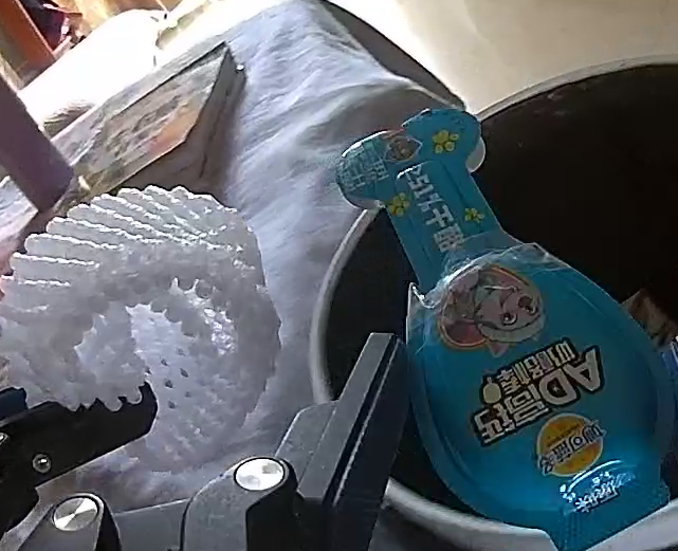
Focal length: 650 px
Is the spot at (511, 190) nearer to the camera than the blue pouch at (527, 355), or the other way round? Answer: blue pouch at (527, 355)
What's the range from the camera to the spot at (317, 120) (mm)? No need to be exact. Leave out the unit. Answer: 395
What's the camera depth reading for the spot at (606, 429) (mm)? No need to be exact. Leave out the unit. Answer: 94
Find the distance between the spot at (609, 120) and the camera. (Unit: mm) No need to be exact. Leave out the unit. Answer: 250
How far off is the spot at (606, 429) from the blue pouch at (527, 355) (mm)? No need to be exact. Leave out the unit. Answer: 17
Guess how far the spot at (109, 74) is from the lens. (Unit: mm) No need to be exact. Leave out the unit. Answer: 1850
I'm wondering how far the spot at (609, 120) is from the spot at (95, 429). (Unit: mm) No need to be exact. Leave out the unit. Answer: 224
Which of the spot at (121, 533) and the spot at (95, 429) is at the front, depth-wise? Answer: spot at (121, 533)
